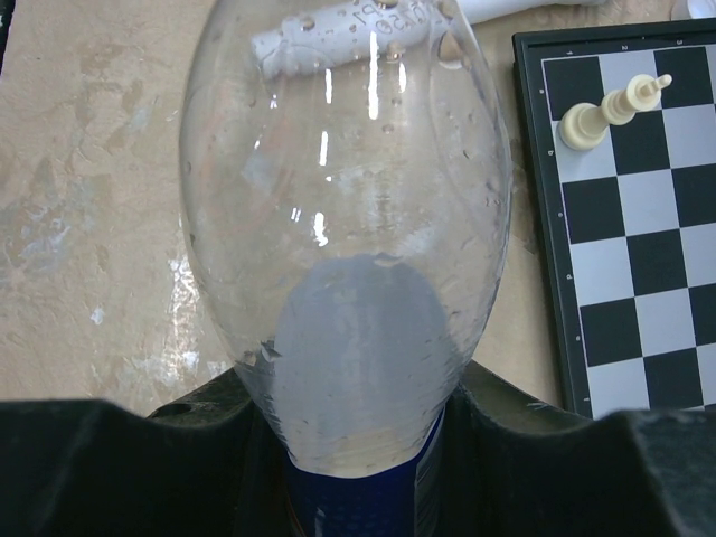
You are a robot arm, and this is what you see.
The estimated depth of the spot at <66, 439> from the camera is 32 mm.
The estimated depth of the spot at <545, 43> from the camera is 246 mm.
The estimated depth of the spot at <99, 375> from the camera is 235 mm.
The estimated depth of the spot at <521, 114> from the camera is 257 mm.
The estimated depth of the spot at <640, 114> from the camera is 254 mm.
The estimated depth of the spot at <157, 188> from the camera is 239 mm.
